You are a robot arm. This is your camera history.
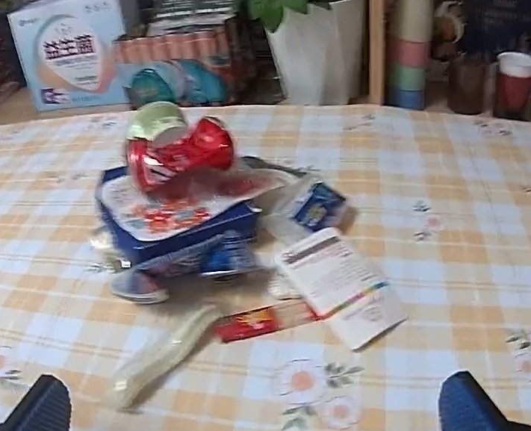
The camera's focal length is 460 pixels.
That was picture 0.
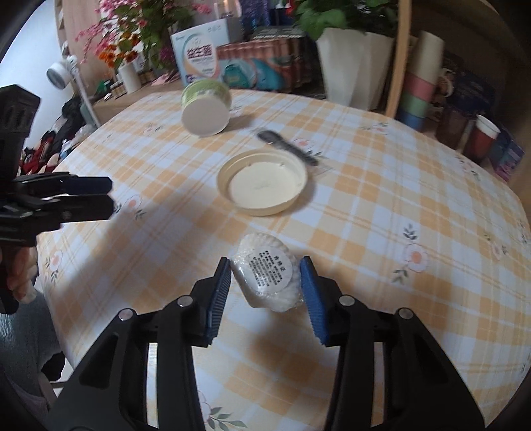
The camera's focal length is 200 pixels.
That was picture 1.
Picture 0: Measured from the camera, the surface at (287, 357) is 13.4 in away.
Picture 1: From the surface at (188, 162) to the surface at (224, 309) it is 7.7 in.
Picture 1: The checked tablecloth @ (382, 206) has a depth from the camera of 7.4 in.
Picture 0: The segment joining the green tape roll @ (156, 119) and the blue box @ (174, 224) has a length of 7.4 in.
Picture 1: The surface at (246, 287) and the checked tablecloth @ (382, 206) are 6.3 in apart.
